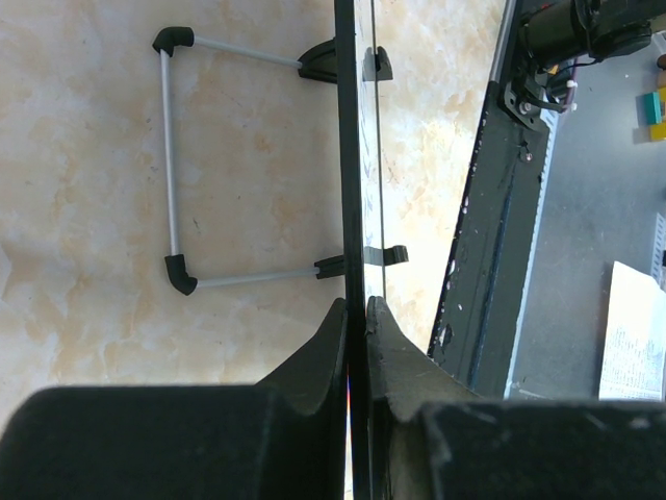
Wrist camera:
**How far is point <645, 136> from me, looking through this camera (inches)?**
28 inches

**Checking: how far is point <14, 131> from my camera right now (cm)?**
23 centimetres

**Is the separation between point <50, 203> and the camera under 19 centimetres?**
Nope

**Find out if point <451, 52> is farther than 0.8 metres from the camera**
Nope

